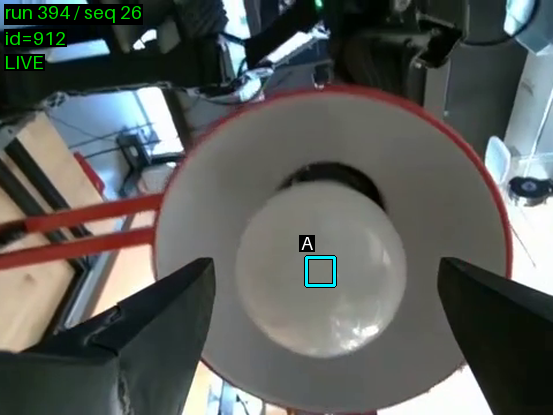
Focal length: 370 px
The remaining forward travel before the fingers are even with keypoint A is 22 mm.
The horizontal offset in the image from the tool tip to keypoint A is 1 mm left.
